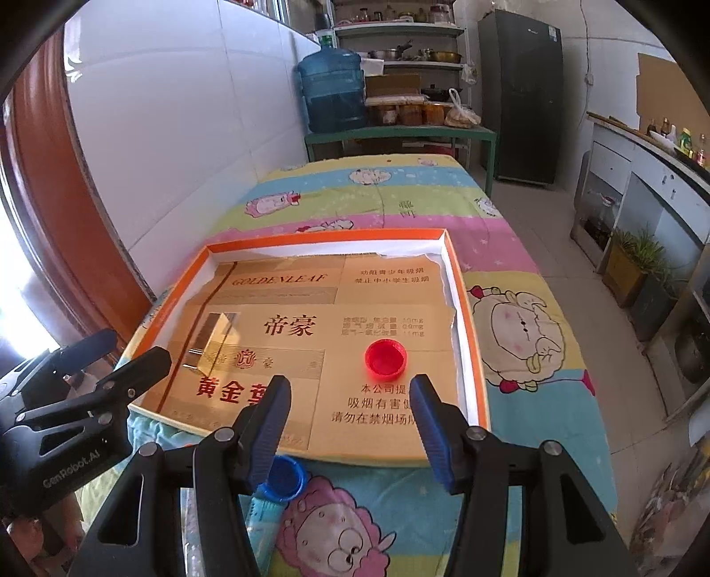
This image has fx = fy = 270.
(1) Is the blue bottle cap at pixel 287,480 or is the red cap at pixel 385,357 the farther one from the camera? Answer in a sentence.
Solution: Between the blue bottle cap at pixel 287,480 and the red cap at pixel 385,357, the more distant from the lens is the red cap.
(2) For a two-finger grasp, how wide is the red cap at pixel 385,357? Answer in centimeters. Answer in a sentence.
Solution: The breadth of the red cap at pixel 385,357 is about 3.1 centimeters.
